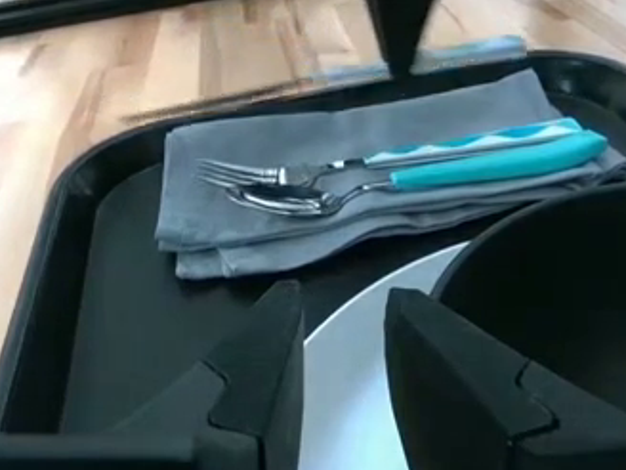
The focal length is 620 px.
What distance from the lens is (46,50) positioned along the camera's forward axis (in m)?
0.62

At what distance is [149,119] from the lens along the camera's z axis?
46.5 cm

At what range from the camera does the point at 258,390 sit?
69 millimetres

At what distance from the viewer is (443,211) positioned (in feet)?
1.02

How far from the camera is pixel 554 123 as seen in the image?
0.34 metres

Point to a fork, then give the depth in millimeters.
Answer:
(266,176), 334 millimeters

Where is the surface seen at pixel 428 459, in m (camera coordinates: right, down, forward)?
(0.015, 0.029, 0.081)

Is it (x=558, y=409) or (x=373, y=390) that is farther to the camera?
(x=373, y=390)

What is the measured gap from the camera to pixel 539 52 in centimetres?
43.0

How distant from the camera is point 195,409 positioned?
2.55 inches

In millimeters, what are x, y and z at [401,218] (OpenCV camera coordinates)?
(43, -8, 307)

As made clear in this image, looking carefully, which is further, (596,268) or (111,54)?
(111,54)

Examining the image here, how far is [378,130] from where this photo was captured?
368 millimetres

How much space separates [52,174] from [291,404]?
1.254ft

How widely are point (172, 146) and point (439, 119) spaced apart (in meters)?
0.16

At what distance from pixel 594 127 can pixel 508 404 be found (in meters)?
0.37

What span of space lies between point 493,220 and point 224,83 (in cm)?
27.1

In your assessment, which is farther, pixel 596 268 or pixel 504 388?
pixel 596 268

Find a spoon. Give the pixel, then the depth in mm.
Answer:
(302, 195), 319 mm
